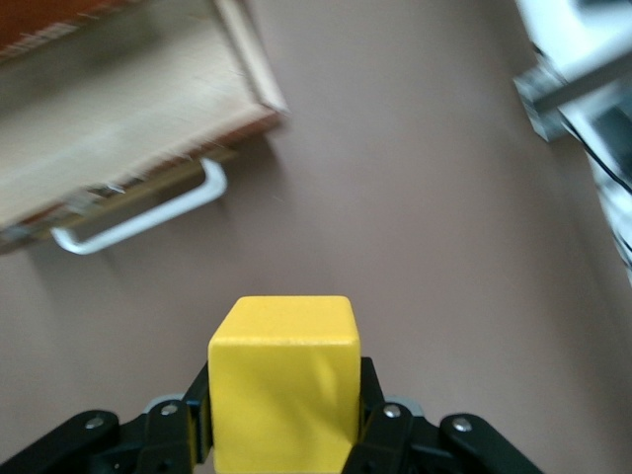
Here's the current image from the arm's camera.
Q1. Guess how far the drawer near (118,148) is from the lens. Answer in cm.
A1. About 39.0 centimeters

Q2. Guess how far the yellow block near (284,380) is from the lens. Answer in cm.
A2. About 12.8 centimeters

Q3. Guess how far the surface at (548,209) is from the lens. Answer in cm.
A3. About 53.0 centimeters

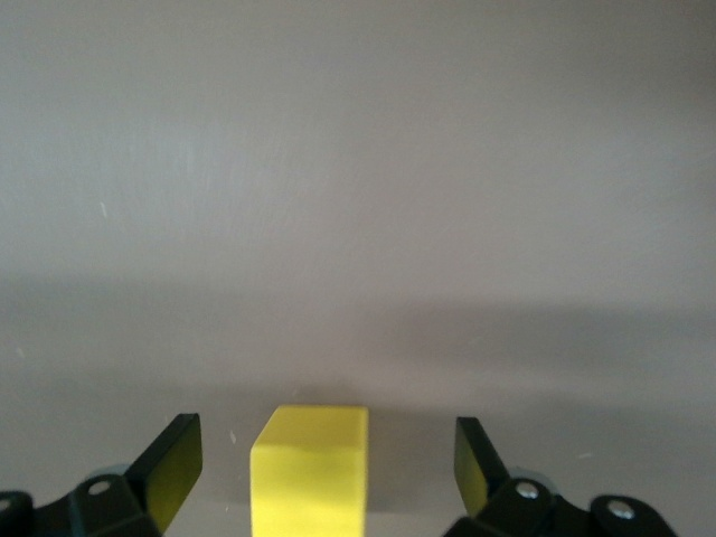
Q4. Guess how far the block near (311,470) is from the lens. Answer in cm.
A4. About 18.5 centimeters

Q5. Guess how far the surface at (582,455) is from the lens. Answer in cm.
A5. About 23.2 centimeters

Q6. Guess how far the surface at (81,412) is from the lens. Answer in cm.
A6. About 24.6 centimeters

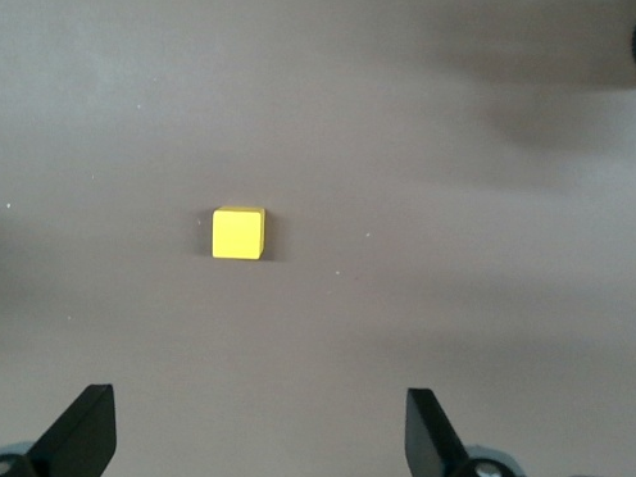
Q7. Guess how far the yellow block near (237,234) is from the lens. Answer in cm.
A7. About 50.6 centimeters

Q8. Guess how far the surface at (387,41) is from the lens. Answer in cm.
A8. About 52.7 centimeters

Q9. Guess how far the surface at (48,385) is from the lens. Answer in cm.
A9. About 59.4 centimeters

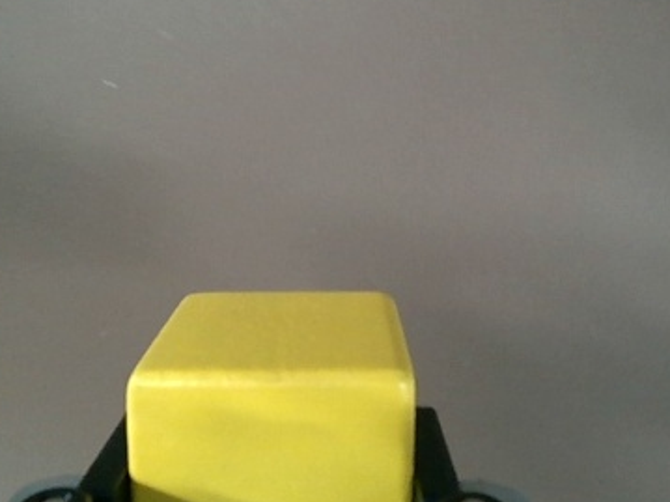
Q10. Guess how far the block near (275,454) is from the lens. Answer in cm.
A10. About 13.2 centimeters

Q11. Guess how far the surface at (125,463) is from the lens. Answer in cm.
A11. About 13.8 centimeters

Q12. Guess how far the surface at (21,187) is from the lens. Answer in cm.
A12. About 33.4 centimeters

